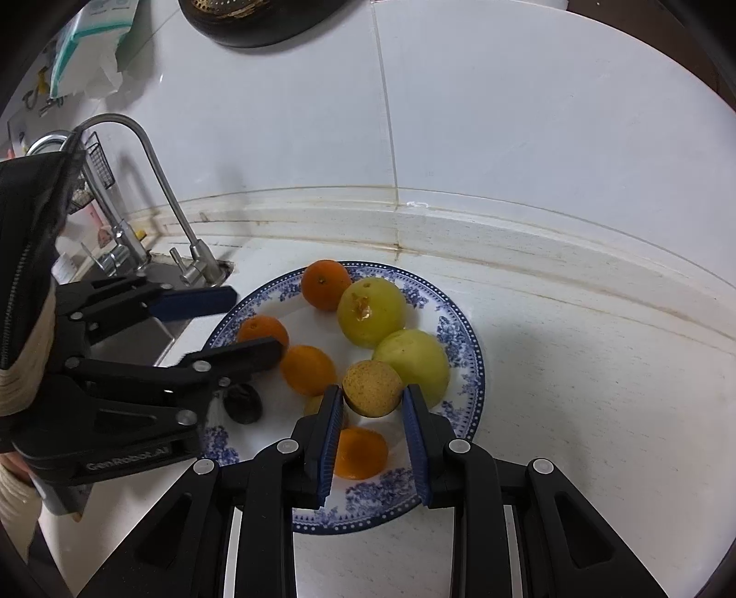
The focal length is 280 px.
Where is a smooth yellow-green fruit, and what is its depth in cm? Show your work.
Location: (414, 363)
Edges: (389, 336), (448, 385)
Apparent size = √((448 - 389)² + (385 - 336)²) = 77 px
Actual size ≈ 4.3 cm
Distance from the camera = focal length × actual size / apparent size = 280 × 4.3 / 77 = 15.6 cm
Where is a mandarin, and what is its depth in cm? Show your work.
Location: (326, 284)
Edges: (311, 305), (337, 261)
Apparent size = √((337 - 311)² + (305 - 261)²) = 51 px
Actual size ≈ 3.9 cm
Distance from the camera = focal length × actual size / apparent size = 280 × 3.9 / 51 = 21.4 cm
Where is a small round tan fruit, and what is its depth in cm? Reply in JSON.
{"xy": [372, 388], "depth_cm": 11.3}
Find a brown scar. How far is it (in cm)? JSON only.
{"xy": [360, 307], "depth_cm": 17.0}
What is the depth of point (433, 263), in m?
0.258
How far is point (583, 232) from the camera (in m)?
0.190
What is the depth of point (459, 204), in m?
0.229
